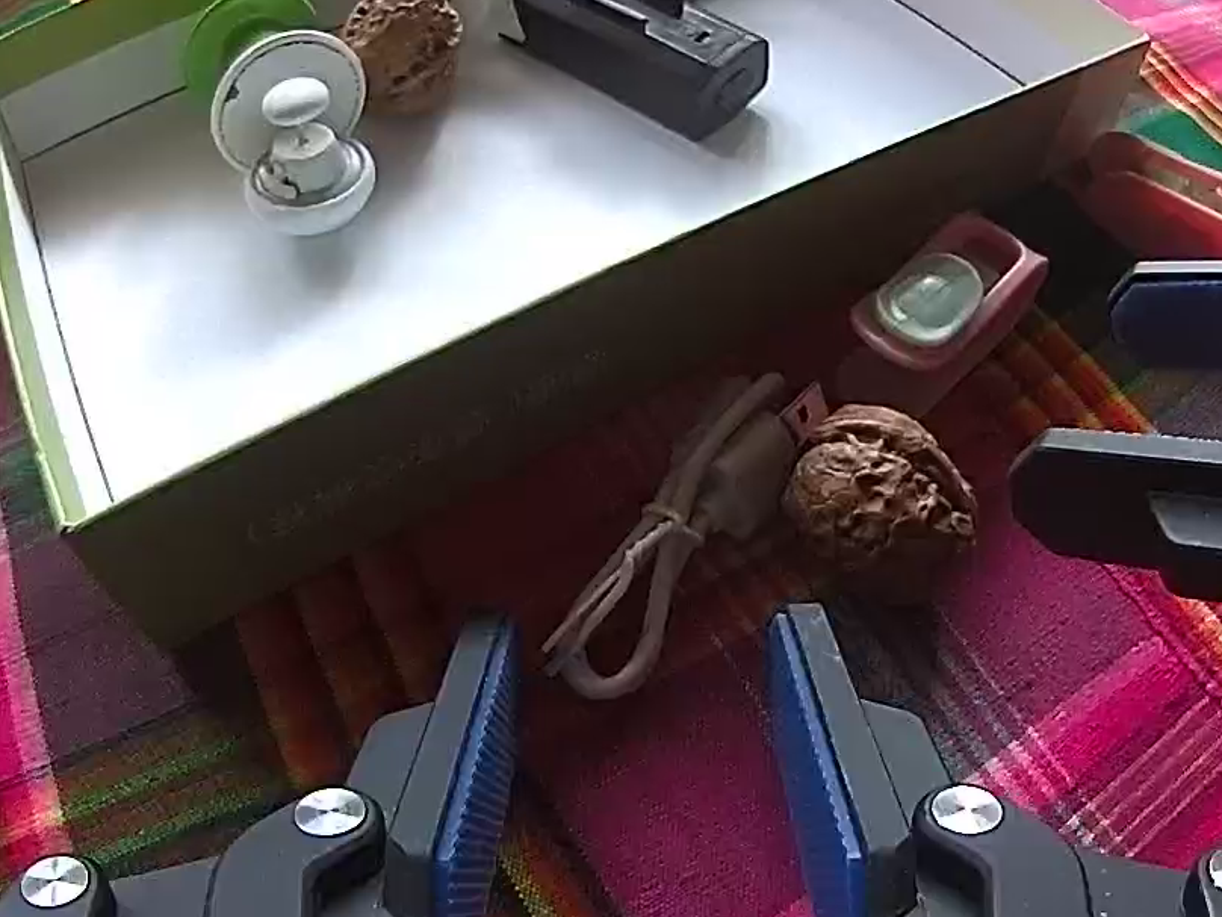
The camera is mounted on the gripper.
- Would tapping the walnut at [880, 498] from the left move it closer to the middle of the image?
- no
- If the camera rolled a half turn around its lens axis, which side of the image would the walnut be on, left or right?
- left
